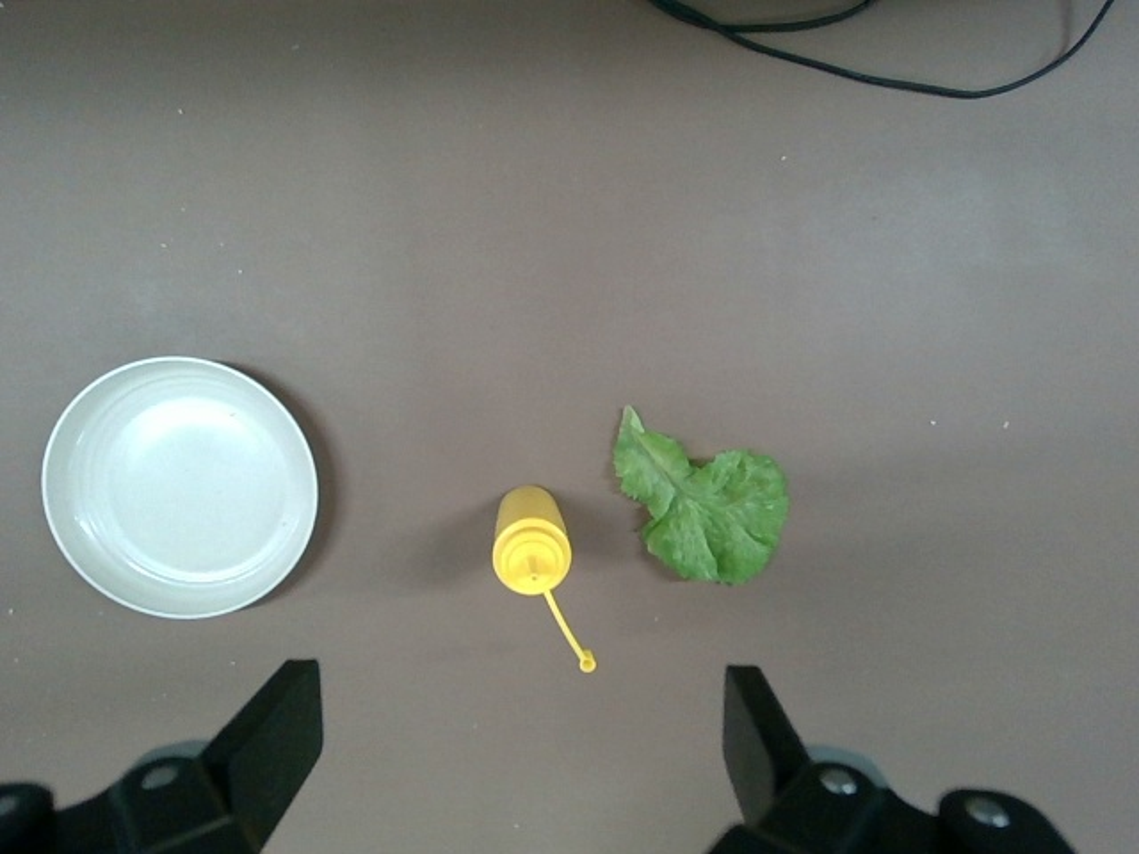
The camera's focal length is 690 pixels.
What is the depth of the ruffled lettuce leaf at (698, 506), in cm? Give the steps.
Real span ≈ 14.5 cm
Edges: (617, 477), (780, 537)
Apparent span = √((780 − 617)² + (537 − 477)²) = 174 px
Distance = focal length × real span / apparent span = 690 × 14.5 / 174 = 57.5 cm
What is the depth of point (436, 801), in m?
0.572
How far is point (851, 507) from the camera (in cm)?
57.5
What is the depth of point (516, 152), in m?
0.530
